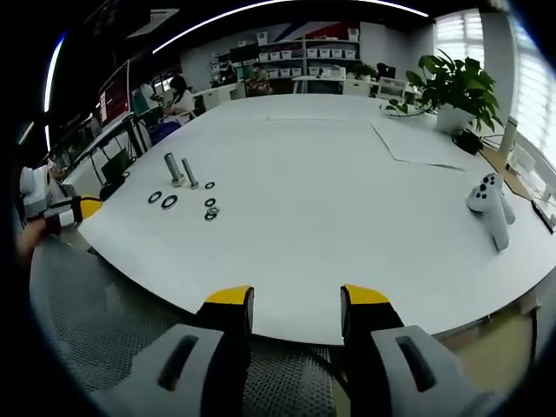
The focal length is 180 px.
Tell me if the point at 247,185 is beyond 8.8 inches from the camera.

Yes

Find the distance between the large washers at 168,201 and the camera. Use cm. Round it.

29 centimetres

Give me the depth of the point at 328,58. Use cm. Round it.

361 centimetres

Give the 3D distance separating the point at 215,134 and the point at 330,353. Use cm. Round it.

61 centimetres

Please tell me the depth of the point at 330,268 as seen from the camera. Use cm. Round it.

17 centimetres

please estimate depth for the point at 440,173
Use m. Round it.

0.28 metres

